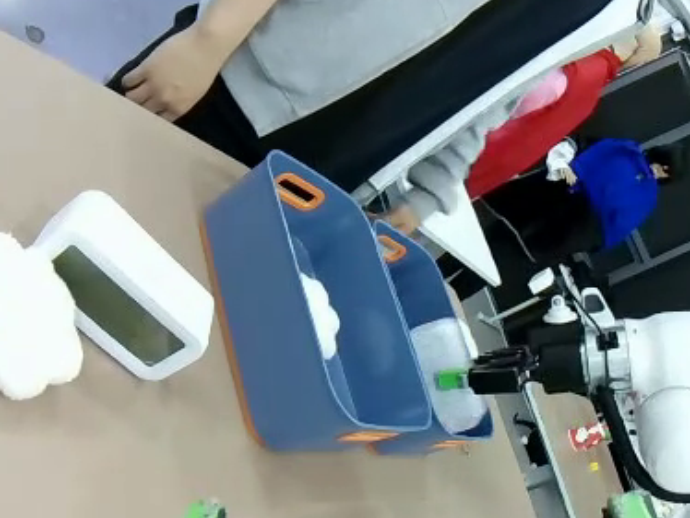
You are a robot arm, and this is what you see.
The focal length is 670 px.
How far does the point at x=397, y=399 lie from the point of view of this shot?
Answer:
roughly 703 millimeters
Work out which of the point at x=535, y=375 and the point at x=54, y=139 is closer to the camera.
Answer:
the point at x=54, y=139
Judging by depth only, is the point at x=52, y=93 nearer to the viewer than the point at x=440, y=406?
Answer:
yes
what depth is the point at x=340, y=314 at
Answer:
roughly 766 millimeters
